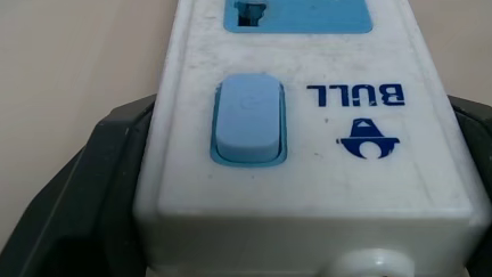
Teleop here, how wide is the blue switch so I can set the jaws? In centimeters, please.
Probably around 1.2 cm.
